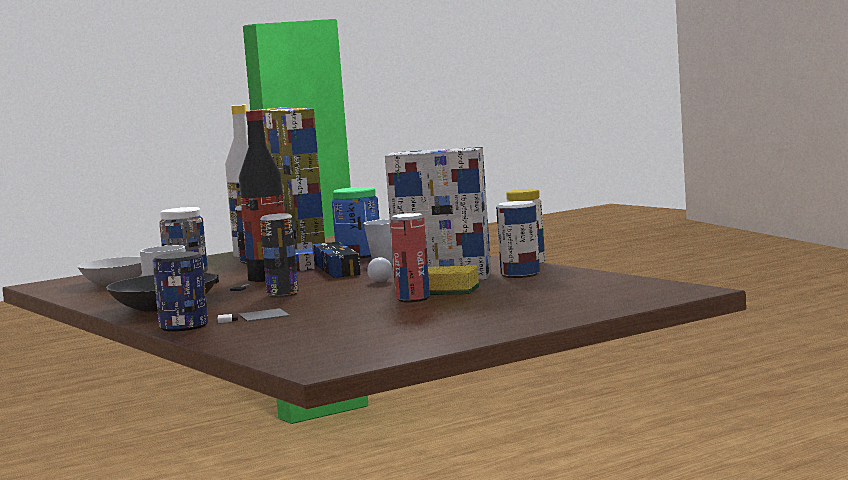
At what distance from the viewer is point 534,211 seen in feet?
7.922

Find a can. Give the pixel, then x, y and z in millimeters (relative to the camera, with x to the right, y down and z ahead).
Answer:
(279, 255), at (-237, 25, 2387)

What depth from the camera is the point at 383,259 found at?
2.463m

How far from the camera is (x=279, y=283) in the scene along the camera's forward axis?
239.4 centimetres

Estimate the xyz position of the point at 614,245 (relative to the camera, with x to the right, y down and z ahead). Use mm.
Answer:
(939, 27, 7175)

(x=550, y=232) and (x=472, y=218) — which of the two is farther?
(x=550, y=232)

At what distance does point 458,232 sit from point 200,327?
481mm

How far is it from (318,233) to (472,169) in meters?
0.575

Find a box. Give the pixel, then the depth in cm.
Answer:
(297,170), 285.7 cm

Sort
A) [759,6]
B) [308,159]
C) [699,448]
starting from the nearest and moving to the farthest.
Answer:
[308,159], [699,448], [759,6]

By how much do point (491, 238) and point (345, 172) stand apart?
355.9cm

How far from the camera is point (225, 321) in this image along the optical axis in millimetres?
2210

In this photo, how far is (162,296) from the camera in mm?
2167

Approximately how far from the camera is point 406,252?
88.64 inches

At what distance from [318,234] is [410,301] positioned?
0.659 meters

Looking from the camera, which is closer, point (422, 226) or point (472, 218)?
point (422, 226)

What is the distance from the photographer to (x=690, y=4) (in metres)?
7.629

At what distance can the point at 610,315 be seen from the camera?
204.5 centimetres

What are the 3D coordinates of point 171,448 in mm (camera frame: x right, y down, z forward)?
(-702, 580, 4045)
